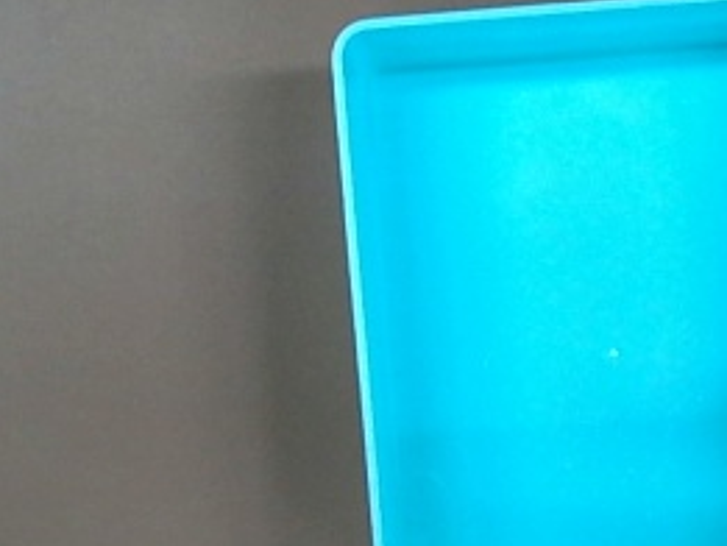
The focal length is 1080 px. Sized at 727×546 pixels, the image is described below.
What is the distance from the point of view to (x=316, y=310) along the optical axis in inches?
20.92

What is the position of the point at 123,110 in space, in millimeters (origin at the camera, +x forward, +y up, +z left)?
(526, 78, 116)

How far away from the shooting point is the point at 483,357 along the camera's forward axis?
531mm

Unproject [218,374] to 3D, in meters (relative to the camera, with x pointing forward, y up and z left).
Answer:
(0.536, -0.051, 0.072)

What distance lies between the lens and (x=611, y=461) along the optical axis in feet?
1.751

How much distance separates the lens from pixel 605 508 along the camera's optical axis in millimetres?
536

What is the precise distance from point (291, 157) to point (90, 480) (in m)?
0.191

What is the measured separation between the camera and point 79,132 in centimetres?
52.7

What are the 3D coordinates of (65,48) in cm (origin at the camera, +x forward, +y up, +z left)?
(52.4, 10.7, 14.3)

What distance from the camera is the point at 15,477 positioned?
54.3cm

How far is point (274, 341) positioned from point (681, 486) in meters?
0.216

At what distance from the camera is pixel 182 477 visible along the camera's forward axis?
541 mm

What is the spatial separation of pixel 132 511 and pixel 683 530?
278 mm

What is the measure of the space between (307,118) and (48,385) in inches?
7.28

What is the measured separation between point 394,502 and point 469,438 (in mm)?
63

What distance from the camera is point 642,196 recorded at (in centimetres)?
52.2

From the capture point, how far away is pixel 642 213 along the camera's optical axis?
522 mm

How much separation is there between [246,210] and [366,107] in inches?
3.15
